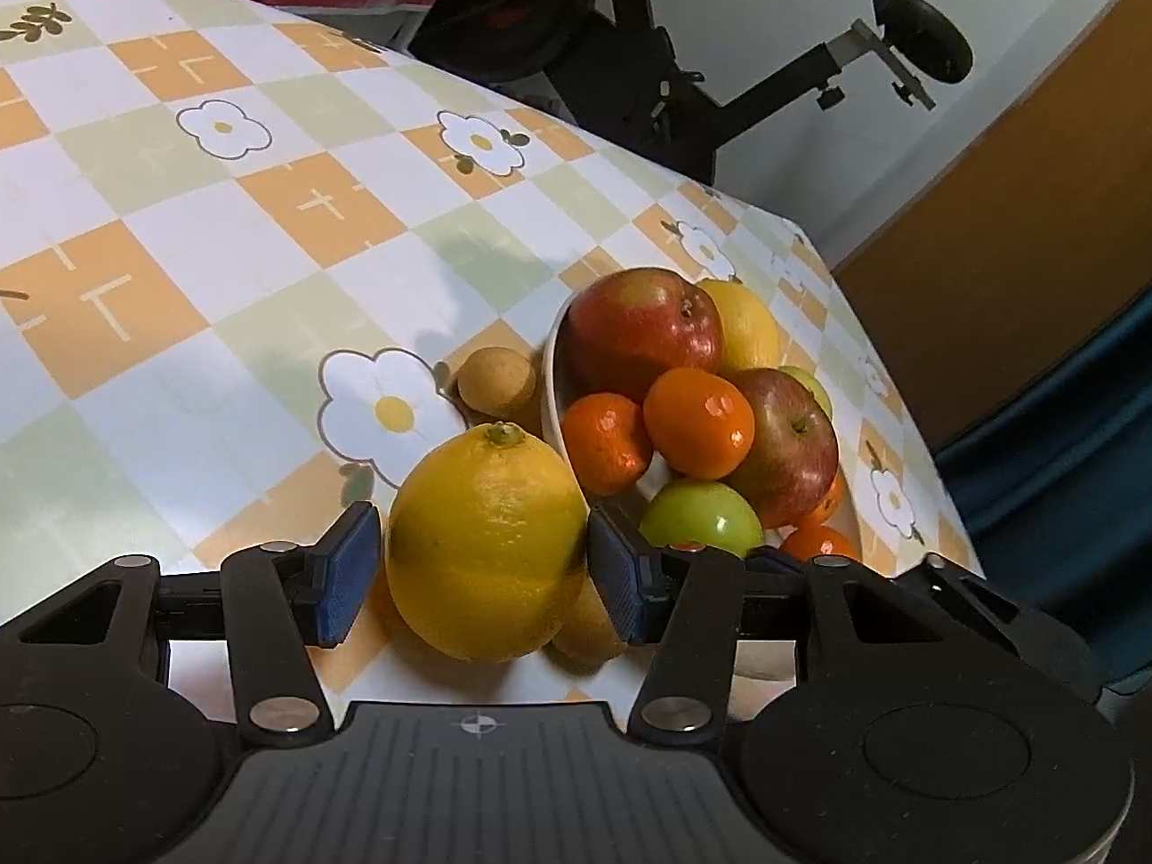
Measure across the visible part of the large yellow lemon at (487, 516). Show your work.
True size ≈ 5.6 cm
Edge pixels: (481, 661), (491, 423)
Size in the image = √((491 − 481)² + (661 − 423)²) = 238 px
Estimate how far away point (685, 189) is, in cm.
49.3
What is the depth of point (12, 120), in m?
0.198
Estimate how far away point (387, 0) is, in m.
1.063
